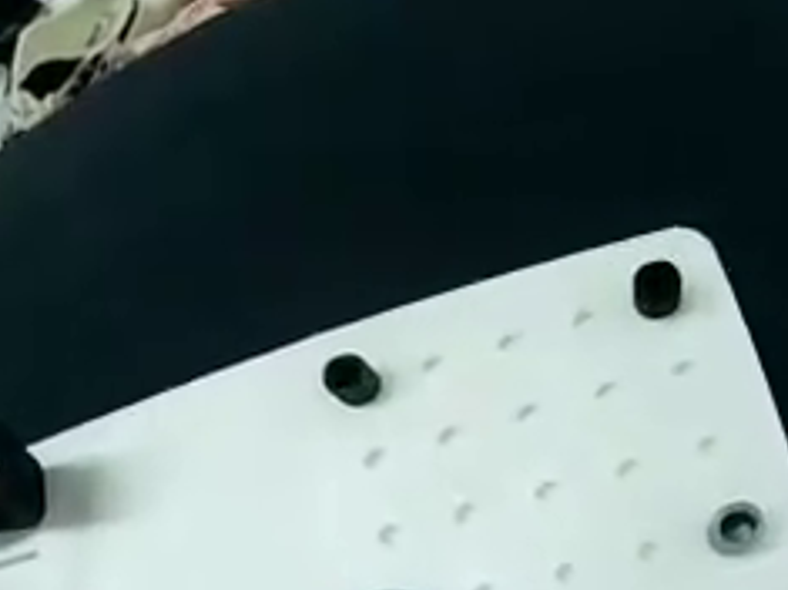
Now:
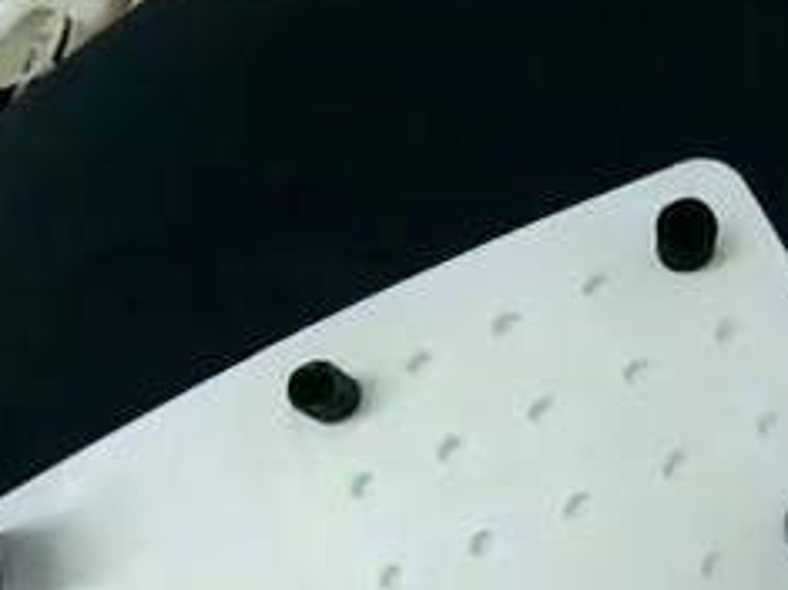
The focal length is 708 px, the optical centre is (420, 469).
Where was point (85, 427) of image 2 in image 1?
[137, 384]
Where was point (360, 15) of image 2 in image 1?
[417, 59]
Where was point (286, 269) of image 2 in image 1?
[330, 274]
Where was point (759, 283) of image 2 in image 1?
[713, 333]
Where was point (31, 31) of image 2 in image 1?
[100, 7]
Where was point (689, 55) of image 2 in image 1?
[689, 133]
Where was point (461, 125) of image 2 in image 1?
[490, 171]
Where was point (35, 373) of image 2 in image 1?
[95, 333]
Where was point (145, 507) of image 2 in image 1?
[187, 457]
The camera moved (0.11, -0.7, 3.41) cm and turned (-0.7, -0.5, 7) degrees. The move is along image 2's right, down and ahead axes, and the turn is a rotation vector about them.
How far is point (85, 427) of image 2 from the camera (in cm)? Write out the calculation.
Match in image 1: (137, 384)
Lens distortion: too large to triangulate
Estimated depth ~ 18.5 cm
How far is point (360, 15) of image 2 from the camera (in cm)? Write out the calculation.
Match in image 1: (417, 59)
Lens distortion: too large to triangulate
Estimated depth ~ 18.1 cm
